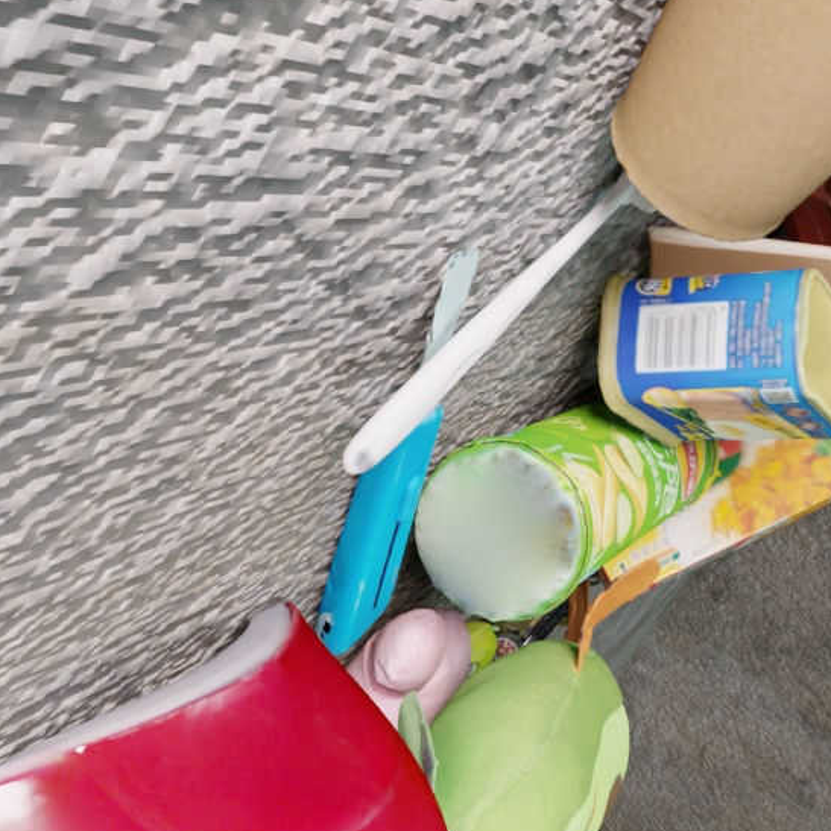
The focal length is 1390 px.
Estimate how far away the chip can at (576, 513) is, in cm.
61.7
